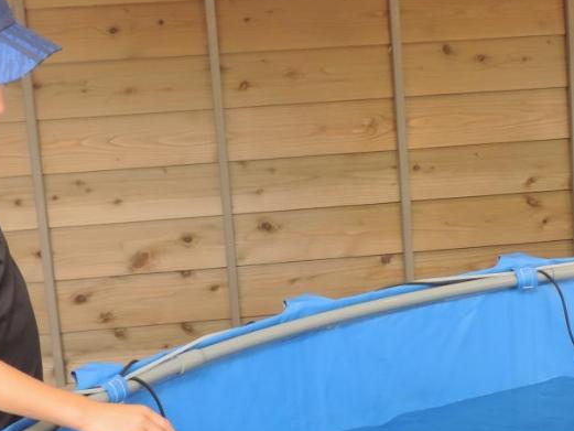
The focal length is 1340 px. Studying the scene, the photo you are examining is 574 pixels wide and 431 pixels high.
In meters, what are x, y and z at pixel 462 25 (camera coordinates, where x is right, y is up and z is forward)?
(0.74, 0.80, 5.69)

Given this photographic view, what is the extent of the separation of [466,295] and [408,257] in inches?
73.2

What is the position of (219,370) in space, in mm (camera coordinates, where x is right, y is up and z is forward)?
(-166, -385, 3342)

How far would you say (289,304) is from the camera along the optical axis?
363 centimetres

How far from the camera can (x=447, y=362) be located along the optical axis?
3.93 meters

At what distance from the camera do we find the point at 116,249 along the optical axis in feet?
18.7

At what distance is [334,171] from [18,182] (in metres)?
1.30

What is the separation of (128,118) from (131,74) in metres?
0.18

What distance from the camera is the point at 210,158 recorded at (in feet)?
18.7

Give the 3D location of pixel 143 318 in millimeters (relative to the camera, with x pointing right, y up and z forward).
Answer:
(-602, -435, 5755)

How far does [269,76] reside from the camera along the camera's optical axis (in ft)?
18.6

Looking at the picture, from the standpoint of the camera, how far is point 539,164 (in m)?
5.79

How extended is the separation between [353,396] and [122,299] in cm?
217

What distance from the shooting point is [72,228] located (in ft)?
18.7

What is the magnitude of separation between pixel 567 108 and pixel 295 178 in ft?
4.00

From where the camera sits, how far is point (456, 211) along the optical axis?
5787 mm

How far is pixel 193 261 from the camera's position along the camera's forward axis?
18.8 ft

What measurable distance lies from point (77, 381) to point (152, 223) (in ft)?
8.63
